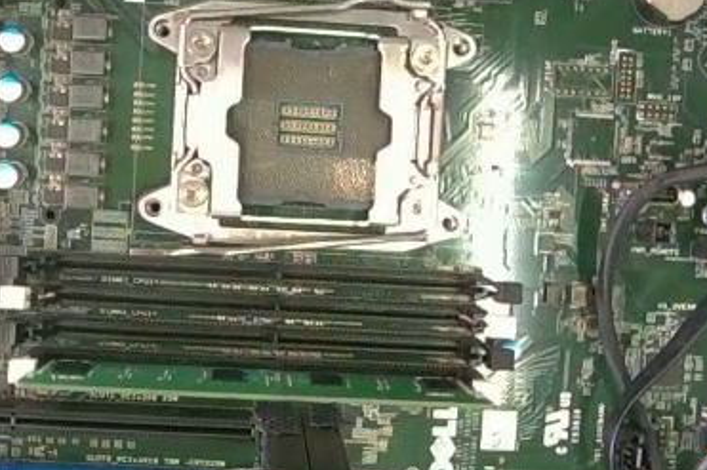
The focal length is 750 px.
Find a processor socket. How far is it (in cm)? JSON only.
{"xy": [305, 103], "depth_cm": 23.6}
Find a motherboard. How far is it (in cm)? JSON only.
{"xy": [239, 132], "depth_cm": 23.6}
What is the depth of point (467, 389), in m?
0.23
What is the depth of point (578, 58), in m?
0.24
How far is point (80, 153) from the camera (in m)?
0.23
